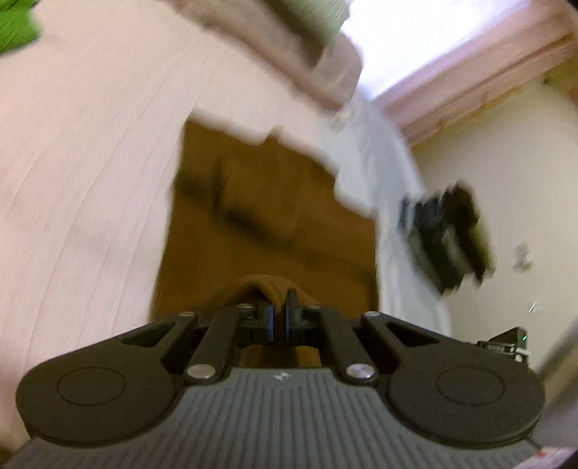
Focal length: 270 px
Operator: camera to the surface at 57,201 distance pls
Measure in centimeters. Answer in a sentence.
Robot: That's 19.7 centimeters.
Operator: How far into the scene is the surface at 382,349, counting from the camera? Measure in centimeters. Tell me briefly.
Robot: Around 7.3 centimeters.
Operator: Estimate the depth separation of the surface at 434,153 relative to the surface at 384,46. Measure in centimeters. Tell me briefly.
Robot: 63.5 centimeters.
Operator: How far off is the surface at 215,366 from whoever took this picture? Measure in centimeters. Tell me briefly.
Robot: 6.2 centimeters or so.
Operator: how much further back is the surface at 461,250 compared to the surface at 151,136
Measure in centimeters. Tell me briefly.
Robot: About 44.9 centimeters.
